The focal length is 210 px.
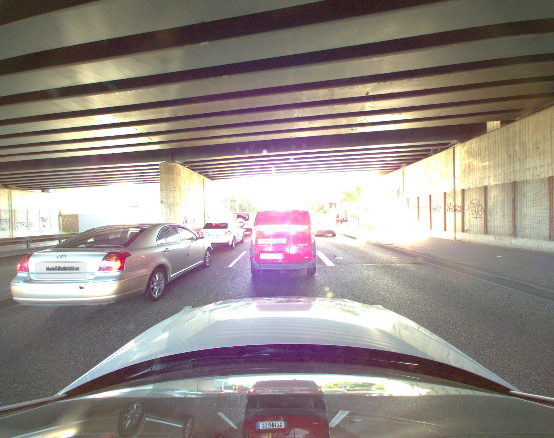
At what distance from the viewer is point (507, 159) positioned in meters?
7.78

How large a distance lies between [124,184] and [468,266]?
1077 inches

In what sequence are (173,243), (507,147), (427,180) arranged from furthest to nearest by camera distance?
(427,180) > (507,147) > (173,243)

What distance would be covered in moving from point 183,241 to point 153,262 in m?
1.32

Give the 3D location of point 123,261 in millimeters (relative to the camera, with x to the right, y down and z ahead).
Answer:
(-2470, 677, 3242)

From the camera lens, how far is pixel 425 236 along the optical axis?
39.1ft

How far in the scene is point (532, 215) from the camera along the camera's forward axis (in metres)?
7.04

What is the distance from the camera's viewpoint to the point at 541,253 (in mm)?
6335

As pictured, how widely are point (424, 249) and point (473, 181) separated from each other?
4.18 metres

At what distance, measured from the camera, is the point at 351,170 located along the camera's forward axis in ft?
59.7

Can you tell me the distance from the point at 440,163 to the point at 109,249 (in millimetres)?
14115

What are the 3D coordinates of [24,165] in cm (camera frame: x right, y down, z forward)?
(-1867, -372, 1509)

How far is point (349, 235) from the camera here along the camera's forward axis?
15.0 meters

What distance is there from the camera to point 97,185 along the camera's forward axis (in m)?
21.1

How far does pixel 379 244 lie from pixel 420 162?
6228 mm

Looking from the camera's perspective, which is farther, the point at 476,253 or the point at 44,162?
the point at 44,162

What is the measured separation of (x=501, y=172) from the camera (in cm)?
800

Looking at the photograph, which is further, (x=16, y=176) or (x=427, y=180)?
(x=16, y=176)

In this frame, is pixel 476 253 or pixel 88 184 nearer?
pixel 476 253

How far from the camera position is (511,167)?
7673 millimetres

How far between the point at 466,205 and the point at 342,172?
31.9ft

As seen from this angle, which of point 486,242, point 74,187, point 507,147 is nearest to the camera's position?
point 507,147

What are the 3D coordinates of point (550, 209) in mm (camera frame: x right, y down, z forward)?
(8533, -270, 6555)
